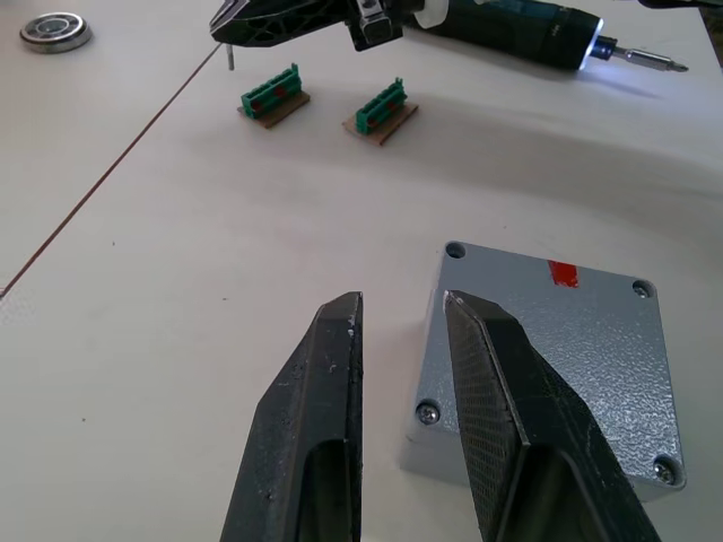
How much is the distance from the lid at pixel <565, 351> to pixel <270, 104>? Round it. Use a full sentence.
The lid at pixel <565, 351> and pixel <270, 104> sit about 0.24 meters from each other.
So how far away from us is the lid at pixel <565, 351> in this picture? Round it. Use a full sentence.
The lid at pixel <565, 351> appears at a camera distance of 0.15 meters.
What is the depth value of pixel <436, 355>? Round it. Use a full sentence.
The distance between the lens and pixel <436, 355> is 0.14 meters.
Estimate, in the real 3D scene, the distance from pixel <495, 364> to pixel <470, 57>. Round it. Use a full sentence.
The vector from pixel <495, 364> to pixel <470, 57> has a length of 0.36 meters.
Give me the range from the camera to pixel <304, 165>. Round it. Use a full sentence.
The range from the camera to pixel <304, 165> is 0.28 meters.
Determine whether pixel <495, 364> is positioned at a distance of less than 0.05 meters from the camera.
No
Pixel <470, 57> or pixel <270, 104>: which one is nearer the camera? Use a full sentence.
Comparing how far pixel <470, 57> and pixel <270, 104> are from the camera, the nearer is pixel <270, 104>.
